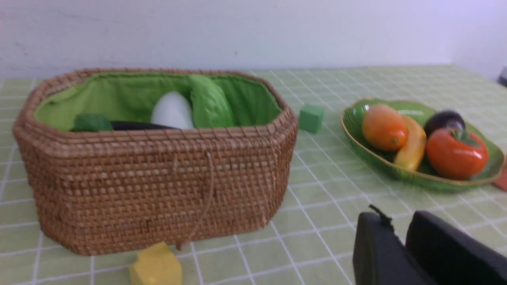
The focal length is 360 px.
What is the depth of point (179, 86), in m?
0.45
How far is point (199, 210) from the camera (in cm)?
35.5
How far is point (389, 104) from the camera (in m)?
0.65
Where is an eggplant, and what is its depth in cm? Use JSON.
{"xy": [446, 119], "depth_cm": 57.9}
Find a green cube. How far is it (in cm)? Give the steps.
Location: (312, 112)
Edge pixels: (308, 131), (313, 105)
Size in pixels = sqrt((313 - 308)^2 + (131 - 105)^2) = 26 px
Actual size: about 4.6 cm
Depth = focal length * actual size / size in pixels = 360 * 4.6 / 26 = 63.7 cm
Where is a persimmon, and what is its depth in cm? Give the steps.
Location: (384, 126)
Edge pixels: (364, 113), (405, 143)
Size in pixels = sqrt((405 - 364)^2 + (143 - 113)^2) = 51 px
Actual size: about 8.0 cm
Depth = focal length * actual size / size in pixels = 360 * 8.0 / 51 = 56.5 cm
